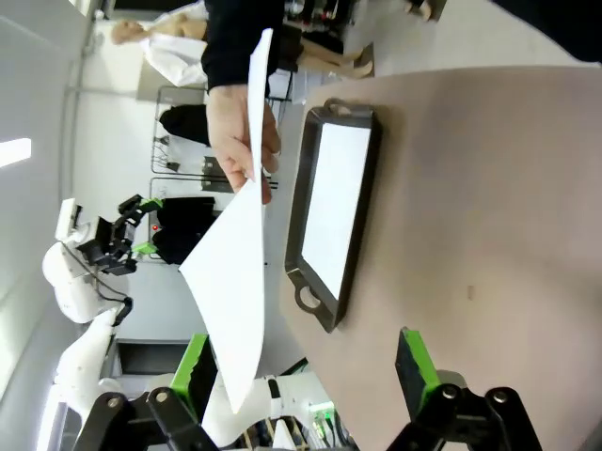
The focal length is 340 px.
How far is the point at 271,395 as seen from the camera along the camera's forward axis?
81.5 cm

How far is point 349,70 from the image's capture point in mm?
2253

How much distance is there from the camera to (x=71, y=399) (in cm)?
63.8

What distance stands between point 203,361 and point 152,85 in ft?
14.399

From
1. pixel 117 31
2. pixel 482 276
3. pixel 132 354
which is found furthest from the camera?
pixel 132 354

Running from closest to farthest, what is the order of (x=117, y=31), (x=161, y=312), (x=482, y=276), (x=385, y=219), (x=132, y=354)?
(x=482, y=276) < (x=385, y=219) < (x=117, y=31) < (x=132, y=354) < (x=161, y=312)

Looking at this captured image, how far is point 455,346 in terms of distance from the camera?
0.340 metres

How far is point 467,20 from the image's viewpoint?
1.295m

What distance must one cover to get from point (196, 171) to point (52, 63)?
2299mm

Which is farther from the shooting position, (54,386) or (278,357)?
(278,357)

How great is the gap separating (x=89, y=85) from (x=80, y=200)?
151.1 centimetres

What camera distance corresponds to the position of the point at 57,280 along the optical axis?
54.5 cm

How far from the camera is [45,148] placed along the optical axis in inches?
110.88

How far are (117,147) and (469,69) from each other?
437.6cm

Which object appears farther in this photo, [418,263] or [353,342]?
[353,342]

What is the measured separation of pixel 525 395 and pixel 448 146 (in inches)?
11.09

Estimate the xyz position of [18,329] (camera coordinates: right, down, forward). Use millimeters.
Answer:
(-2500, 828, 2141)

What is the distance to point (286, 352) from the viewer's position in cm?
359.0

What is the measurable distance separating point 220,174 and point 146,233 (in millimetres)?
1299

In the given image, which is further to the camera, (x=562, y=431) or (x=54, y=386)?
(x=54, y=386)

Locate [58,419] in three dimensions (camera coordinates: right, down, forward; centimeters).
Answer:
(-240.6, 182.0, 235.6)

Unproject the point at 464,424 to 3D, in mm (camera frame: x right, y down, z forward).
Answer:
(49, 57, 83)

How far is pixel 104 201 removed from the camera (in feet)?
12.795
